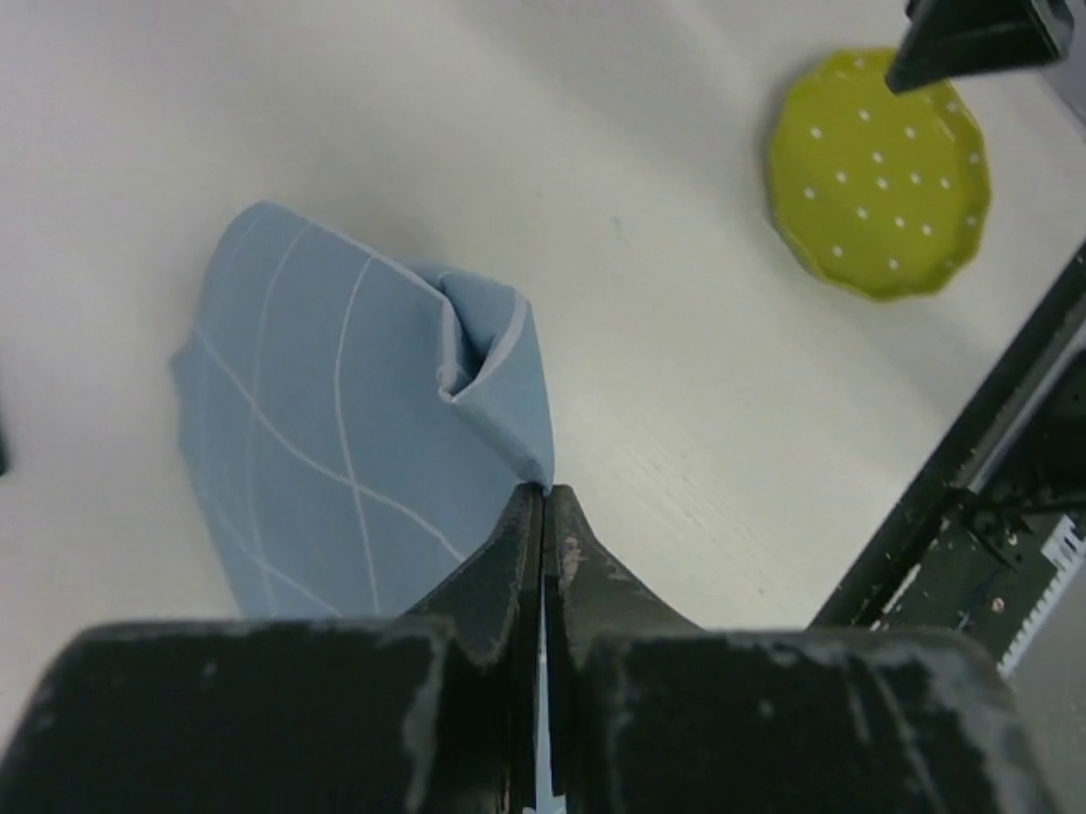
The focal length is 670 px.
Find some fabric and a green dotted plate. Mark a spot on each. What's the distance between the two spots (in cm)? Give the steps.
Fabric: at (352, 424), depth ≈ 37.6 cm
Green dotted plate: at (879, 187), depth ≈ 50.8 cm
Offset across the image ≈ 40.9 cm
Depth offset = 50.8 - 37.6 = 13.2 cm
Straight-line distance = √(offset across the image² + depth offset²) = √(40.9² + 13.2²) = 43.0 cm
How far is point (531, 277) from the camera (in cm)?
45.1
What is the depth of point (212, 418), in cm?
40.3
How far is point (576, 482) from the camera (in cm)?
45.4
